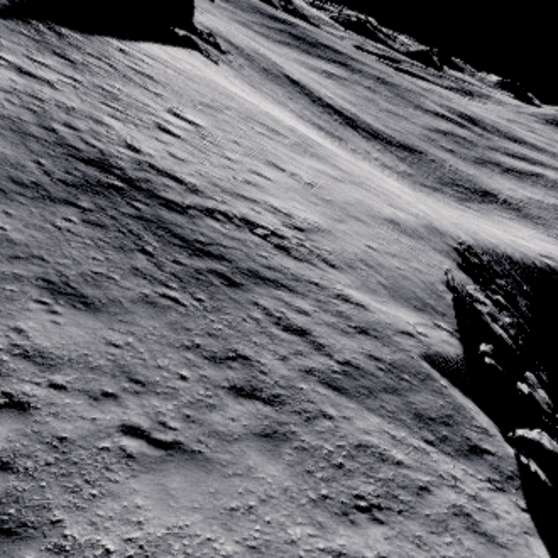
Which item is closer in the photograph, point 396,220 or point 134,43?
point 396,220

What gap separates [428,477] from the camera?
33.4 feet

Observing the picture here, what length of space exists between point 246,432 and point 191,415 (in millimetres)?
978

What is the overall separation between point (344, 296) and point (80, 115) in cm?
1114

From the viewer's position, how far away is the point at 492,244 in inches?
1594

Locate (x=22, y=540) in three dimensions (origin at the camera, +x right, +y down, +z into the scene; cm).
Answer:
(-302, 317, 708)

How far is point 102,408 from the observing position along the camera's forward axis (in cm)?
926

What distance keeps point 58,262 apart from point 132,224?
2932 mm

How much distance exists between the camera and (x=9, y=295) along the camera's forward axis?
10946 millimetres

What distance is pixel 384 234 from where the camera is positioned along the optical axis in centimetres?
2284

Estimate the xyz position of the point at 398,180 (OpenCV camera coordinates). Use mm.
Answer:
(13968, -11396, 61197)

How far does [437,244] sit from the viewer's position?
28251mm

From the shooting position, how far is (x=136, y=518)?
7726mm

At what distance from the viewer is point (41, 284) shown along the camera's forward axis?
11.5 m

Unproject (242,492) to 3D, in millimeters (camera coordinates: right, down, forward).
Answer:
(-511, 3343, 8572)

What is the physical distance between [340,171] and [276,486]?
81.2ft

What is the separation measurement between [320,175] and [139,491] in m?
21.4

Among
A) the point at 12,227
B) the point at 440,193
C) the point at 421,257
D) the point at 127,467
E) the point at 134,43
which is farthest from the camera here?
the point at 440,193

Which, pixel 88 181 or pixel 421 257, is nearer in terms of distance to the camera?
pixel 88 181

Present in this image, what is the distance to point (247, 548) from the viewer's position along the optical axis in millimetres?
7752

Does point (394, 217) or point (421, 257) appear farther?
point (394, 217)

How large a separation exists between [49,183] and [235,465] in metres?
9.61

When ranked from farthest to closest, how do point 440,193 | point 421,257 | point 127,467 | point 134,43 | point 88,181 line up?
point 440,193, point 134,43, point 421,257, point 88,181, point 127,467
